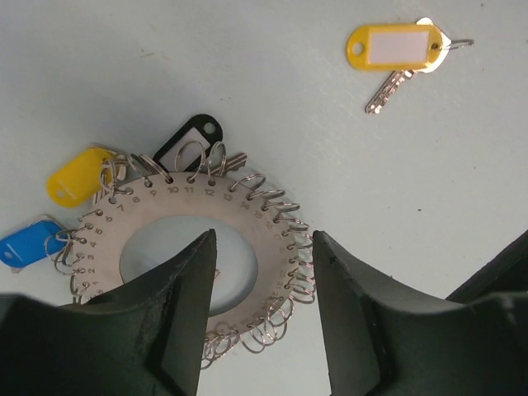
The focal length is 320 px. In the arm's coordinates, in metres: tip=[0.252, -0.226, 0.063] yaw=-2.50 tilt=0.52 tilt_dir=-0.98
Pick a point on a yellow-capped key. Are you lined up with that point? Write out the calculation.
Yellow-capped key: pixel (70, 186)
Going straight down, the gripper lands at: (261, 204)
Gap right in the picture ≈ -0.113 m
Gap up in the picture ≈ 0.011 m
Picture right, in the arm's axes = (cos(yaw), sin(yaw)) = (cos(-2.50), sin(-2.50)) = (-0.801, -0.598)
Picture up, in the arm's axes = (-sin(yaw), cos(yaw)) = (0.598, -0.801)
Move = gap right * picture right + gap up * picture up = -0.113 * (-0.801, -0.598) + 0.011 * (0.598, -0.801) = (0.097, 0.059) m
New position = tip + move = (0.252, -0.226) + (0.097, 0.059) = (0.349, -0.167) m
Length of the move = sqrt(0.097^2 + 0.059^2) = 0.114 m
Lined up (within 0.02 m)? 0.114 >= 0.02, so no
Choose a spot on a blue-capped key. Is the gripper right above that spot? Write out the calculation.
Blue-capped key: pixel (22, 247)
Going straight down, the gripper lands at: (261, 204)
Gap right in the picture ≈ -0.152 m
Gap up in the picture ≈ -0.030 m
Picture right, in the arm's axes = (cos(yaw), sin(yaw)) = (cos(-2.50), sin(-2.50)) = (-0.801, -0.598)
Picture up, in the arm's axes = (-sin(yaw), cos(yaw)) = (0.598, -0.801)
Move = gap right * picture right + gap up * picture up = -0.152 * (-0.801, -0.598) + (-0.030) * (0.598, -0.801) = (0.104, 0.115) m
New position = tip + move = (0.252, -0.226) + (0.104, 0.115) = (0.356, -0.111) m
Length of the move = sqrt(0.104^2 + 0.115^2) = 0.155 m
Lined up (within 0.02 m)? 0.155 >= 0.02, so no
